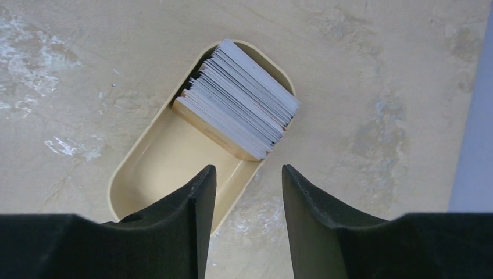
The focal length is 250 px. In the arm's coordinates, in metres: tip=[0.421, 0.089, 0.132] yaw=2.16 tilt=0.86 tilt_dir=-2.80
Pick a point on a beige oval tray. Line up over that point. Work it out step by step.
Beige oval tray: pixel (148, 174)
Spot straight below the gripper: (218, 151)
Gap right in the image ~ -0.070 m
Gap up in the image ~ -0.022 m
Image right, in the arm's axes = (cos(yaw), sin(yaw)) = (cos(2.16), sin(2.16)) = (-0.556, 0.831)
Image up, in the arm's axes = (-sin(yaw), cos(yaw)) = (-0.831, -0.556)
Move = gap right * image right + gap up * image up = -0.070 * (-0.556, 0.831) + (-0.022) * (-0.831, -0.556) = (0.057, -0.046) m
Goal = tip + move = (0.421, 0.089) + (0.057, -0.046) = (0.478, 0.043) m
Length of the move = sqrt(0.057**2 + (-0.046)**2) = 0.073 m
Lined up to begin with (within 0.02 m)? 0.073 >= 0.02, so no
